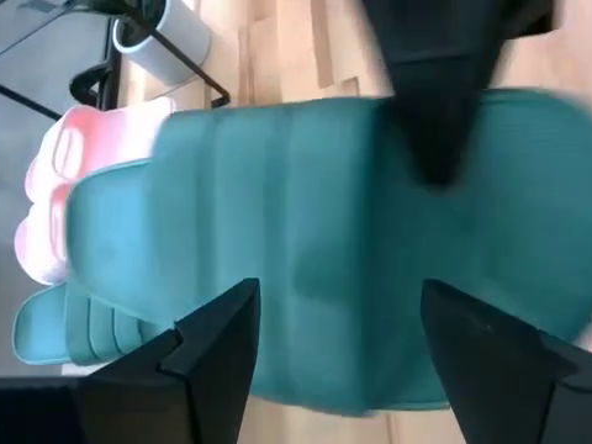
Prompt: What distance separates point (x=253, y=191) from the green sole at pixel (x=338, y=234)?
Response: About 3 cm

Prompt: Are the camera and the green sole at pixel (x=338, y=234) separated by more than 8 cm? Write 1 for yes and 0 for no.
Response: 1

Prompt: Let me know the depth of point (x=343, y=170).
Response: About 11 cm

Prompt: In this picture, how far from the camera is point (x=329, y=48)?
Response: About 43 cm

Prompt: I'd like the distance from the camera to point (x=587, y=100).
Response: About 30 cm

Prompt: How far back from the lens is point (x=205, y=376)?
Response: About 6 cm

